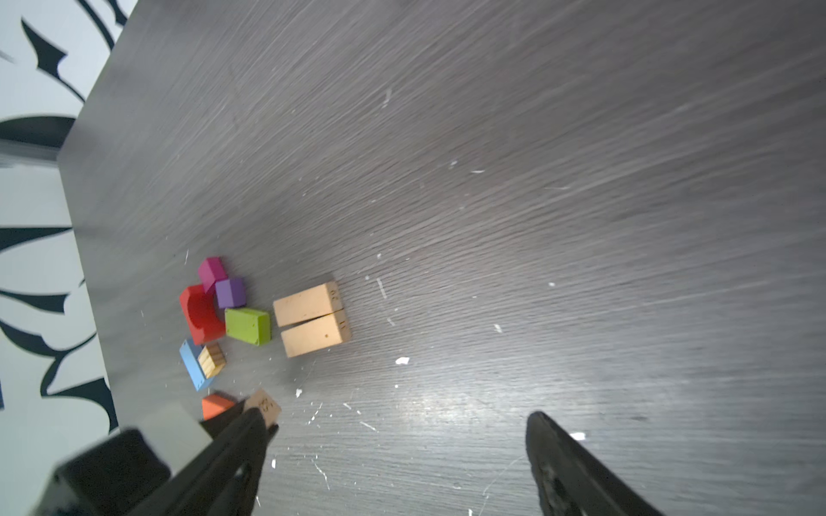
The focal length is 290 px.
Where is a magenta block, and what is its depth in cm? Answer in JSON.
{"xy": [210, 271], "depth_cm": 33.4}
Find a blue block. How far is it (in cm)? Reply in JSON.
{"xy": [190, 355], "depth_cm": 37.9}
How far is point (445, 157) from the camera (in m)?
0.201
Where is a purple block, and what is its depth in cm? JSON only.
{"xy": [230, 291], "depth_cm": 31.8}
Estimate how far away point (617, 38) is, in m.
0.150
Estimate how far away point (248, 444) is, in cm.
8.6
